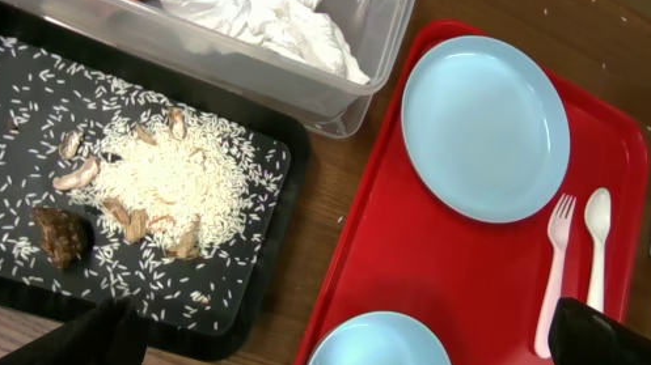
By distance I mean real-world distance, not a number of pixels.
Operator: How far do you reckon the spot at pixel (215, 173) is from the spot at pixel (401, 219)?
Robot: It comes to 166 mm.
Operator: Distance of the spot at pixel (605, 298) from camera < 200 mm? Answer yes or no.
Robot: no
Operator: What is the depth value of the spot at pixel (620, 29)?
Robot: It's roughly 489 mm from the lens.
